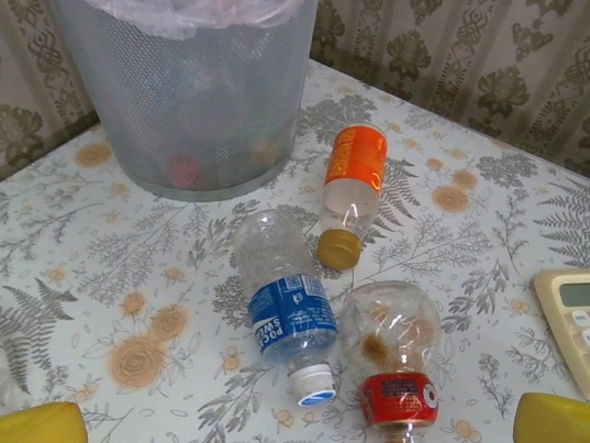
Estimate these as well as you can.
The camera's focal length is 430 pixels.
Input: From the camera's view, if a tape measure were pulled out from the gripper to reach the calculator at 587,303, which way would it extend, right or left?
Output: Right
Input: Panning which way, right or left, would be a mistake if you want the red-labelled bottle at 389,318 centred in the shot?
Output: Left
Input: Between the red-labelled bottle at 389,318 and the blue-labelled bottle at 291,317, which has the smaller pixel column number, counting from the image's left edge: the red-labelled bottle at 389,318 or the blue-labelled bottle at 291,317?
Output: The blue-labelled bottle
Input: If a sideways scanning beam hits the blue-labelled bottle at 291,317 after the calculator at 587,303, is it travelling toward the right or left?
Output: Left
